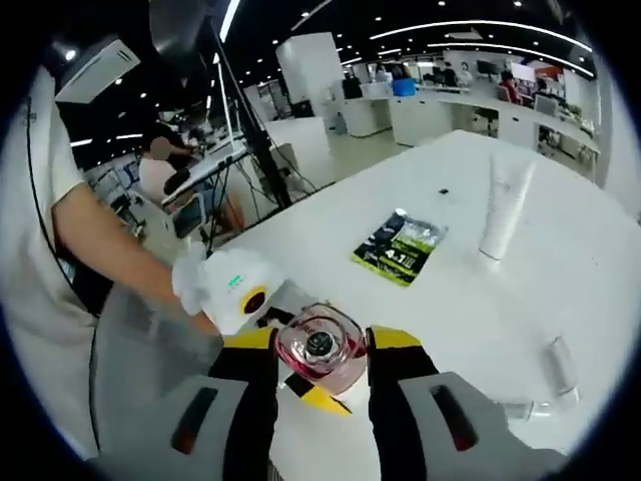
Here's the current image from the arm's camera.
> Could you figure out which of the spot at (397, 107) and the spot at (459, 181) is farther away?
the spot at (397, 107)
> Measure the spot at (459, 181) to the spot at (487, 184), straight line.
roughly 81 millimeters
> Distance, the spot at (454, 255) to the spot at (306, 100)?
roughly 4633 millimeters
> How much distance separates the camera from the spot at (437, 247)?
roughly 319 millimeters
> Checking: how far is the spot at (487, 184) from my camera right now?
roughly 406 millimeters
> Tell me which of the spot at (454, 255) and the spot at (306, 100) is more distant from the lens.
the spot at (306, 100)
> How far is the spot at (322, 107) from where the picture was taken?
roughly 3895 millimeters
